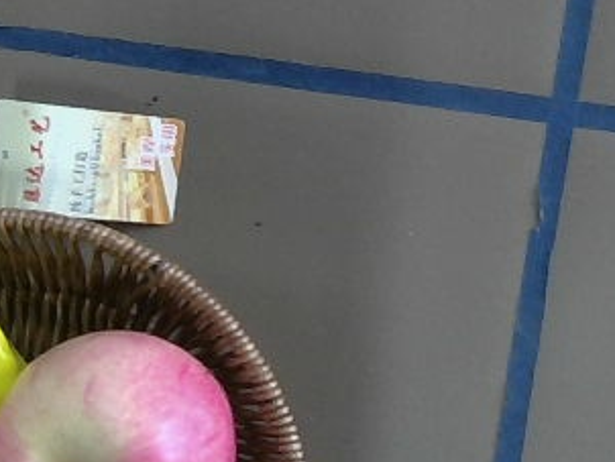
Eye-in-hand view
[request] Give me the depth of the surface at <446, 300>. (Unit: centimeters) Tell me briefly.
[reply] The estimated depth of the surface at <446, 300> from the camera is 36.7 cm.
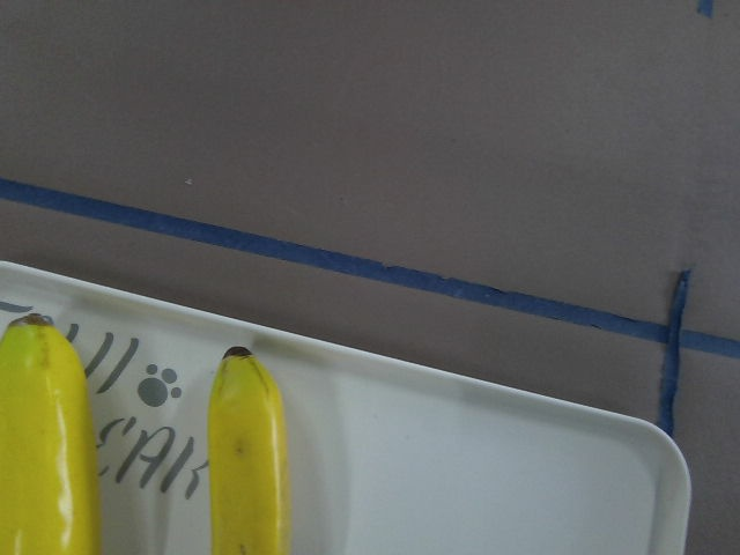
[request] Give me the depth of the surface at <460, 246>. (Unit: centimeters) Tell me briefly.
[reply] The estimated depth of the surface at <460, 246> from the camera is 29.0 cm.
